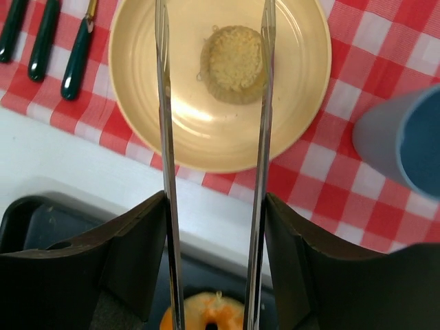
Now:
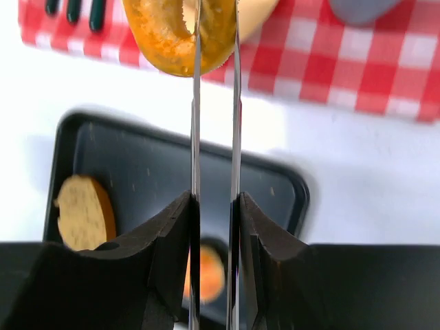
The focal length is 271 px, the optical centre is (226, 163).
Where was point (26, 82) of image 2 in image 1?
out of view
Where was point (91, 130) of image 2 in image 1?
[50, 212]
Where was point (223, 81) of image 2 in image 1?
[226, 193]
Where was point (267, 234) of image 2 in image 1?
on the gripper
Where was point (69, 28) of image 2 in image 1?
[30, 88]
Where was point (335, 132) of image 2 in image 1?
hidden
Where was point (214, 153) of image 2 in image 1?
[204, 262]
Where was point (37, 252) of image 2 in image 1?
on the gripper
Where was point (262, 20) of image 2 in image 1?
[283, 149]
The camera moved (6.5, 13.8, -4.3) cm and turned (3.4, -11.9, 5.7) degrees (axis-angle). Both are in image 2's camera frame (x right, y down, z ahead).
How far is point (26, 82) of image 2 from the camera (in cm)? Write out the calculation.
Match in image 1: out of view, so can't triangulate
Estimated depth: about 39.9 cm
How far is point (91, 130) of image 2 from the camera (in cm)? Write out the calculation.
Match in image 1: (50, 212)
Lens distortion: small
Without the rotation = (50, 212) rotated by (-3.4, 11.9, -5.7) degrees = (125, 236)
Parallax in y = 236 - 130 = 106 px
Pixels from centre = 236 - 163 = 73 px
Depth = (focal length * move down - pixels from centre * move ahead) / parallax = (271 * 13.8 - 73 * (-4.3)) / 106 = (3739.8 - (-313.9)) / 106 = 4053.7 / 106 = 38.2 cm
